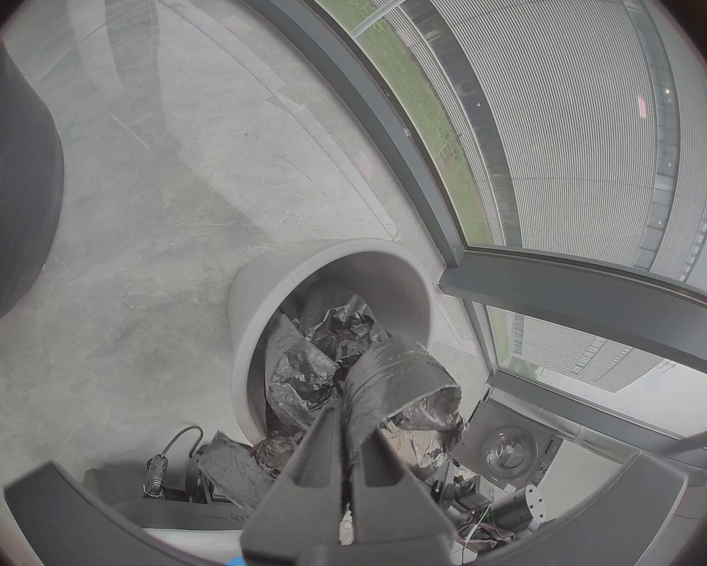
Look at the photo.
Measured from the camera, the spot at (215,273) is 11.4 inches away.
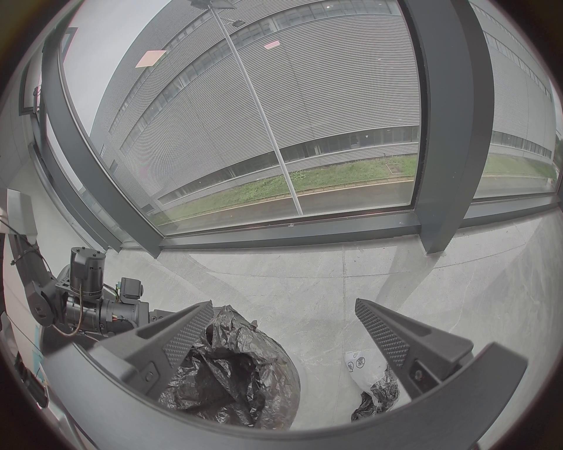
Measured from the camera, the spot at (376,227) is 16.1 inches away.
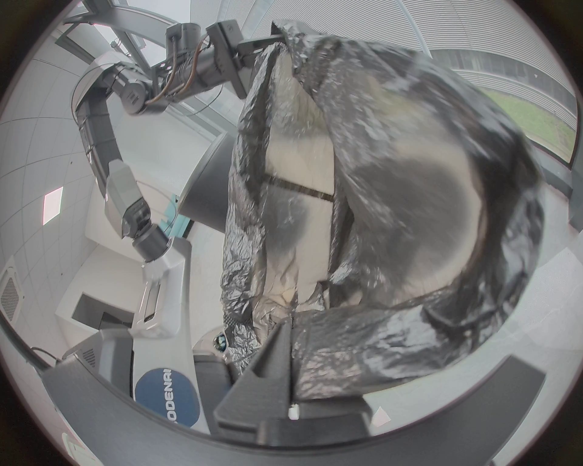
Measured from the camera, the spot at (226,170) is 16.0 inches away.
